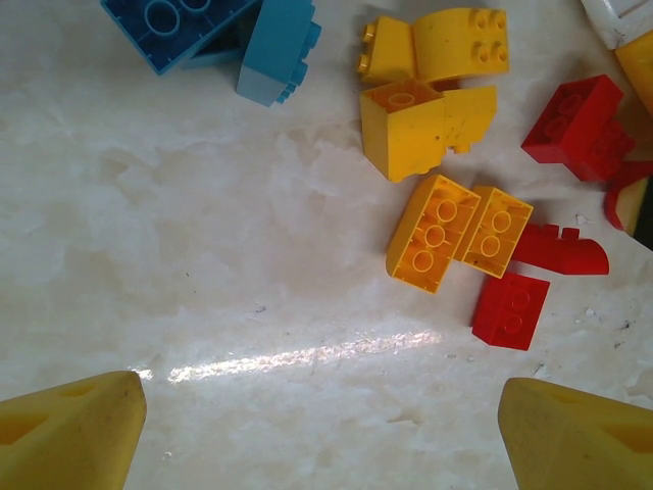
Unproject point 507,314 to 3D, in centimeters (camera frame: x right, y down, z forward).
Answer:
(11.9, 4.2, 25.3)

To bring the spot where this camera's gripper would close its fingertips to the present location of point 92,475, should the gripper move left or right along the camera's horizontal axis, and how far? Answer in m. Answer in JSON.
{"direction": "left", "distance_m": 0.043}

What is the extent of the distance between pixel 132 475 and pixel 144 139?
0.644 ft

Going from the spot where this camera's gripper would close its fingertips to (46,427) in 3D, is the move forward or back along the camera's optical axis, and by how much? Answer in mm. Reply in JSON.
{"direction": "back", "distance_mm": 28}

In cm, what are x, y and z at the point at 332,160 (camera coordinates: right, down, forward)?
(0.7, -5.0, 23.1)

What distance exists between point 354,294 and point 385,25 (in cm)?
15.2

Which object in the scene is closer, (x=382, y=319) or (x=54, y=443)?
(x=54, y=443)

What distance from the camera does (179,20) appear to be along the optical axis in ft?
0.52

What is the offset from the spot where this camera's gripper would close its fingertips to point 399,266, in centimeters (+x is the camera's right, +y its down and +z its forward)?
(4.5, -2.4, 13.7)

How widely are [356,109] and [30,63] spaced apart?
16.3cm

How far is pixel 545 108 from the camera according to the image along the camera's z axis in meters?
0.26

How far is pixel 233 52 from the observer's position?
0.19 meters

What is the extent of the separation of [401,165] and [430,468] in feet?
0.73

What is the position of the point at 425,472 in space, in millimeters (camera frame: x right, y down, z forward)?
(78, 163, 291)

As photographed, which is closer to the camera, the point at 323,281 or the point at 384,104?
the point at 384,104

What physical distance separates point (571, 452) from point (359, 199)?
183 mm

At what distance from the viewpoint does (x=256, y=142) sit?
219mm

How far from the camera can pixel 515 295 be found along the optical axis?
253 mm

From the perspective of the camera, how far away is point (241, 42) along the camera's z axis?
0.19 m

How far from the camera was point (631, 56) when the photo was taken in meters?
0.23

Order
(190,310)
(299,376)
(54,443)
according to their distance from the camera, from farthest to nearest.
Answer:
(299,376) > (190,310) > (54,443)

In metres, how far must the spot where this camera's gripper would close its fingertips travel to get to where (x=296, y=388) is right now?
0.17

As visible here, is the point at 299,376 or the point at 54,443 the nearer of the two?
the point at 54,443

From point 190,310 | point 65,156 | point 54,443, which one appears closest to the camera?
point 54,443

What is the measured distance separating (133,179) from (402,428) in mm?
234

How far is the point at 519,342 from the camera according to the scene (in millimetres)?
258

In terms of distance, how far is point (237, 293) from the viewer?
233 mm
